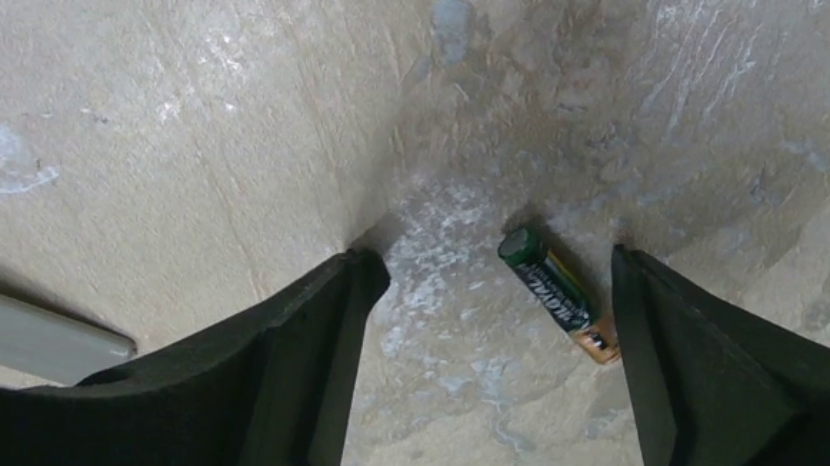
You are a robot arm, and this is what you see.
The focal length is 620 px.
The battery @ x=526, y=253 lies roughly 1 cm from the fingertips.
